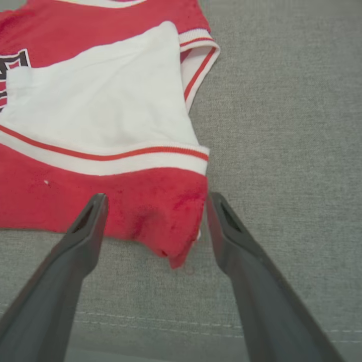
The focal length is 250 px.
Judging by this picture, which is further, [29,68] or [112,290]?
[29,68]

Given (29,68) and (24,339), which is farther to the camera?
(29,68)

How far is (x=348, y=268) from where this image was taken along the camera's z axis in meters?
0.143

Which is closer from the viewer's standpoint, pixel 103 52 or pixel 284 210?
pixel 284 210

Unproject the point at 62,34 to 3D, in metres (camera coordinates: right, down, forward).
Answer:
(-0.101, -0.126, 0.196)

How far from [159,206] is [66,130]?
3.55 inches

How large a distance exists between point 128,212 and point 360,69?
0.605ft

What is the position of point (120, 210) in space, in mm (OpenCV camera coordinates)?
(-34, 16, 135)

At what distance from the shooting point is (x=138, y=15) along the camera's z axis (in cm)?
20.1

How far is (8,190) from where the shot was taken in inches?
5.91

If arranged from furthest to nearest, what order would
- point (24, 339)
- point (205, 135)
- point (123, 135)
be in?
point (205, 135), point (123, 135), point (24, 339)

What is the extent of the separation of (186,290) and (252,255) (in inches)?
3.29

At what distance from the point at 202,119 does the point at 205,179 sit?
67 millimetres

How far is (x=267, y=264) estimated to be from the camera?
0.249 feet

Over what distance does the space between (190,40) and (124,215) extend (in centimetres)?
13.7

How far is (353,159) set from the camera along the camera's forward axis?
160 millimetres

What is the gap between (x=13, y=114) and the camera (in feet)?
0.535

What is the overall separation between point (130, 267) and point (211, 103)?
12.4cm

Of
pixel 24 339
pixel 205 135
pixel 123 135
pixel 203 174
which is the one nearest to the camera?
pixel 24 339

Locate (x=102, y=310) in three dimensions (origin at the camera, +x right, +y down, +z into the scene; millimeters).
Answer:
(-49, 82, 150)

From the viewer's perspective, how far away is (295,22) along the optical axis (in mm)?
202

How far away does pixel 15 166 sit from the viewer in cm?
15.2

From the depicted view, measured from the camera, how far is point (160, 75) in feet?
0.535
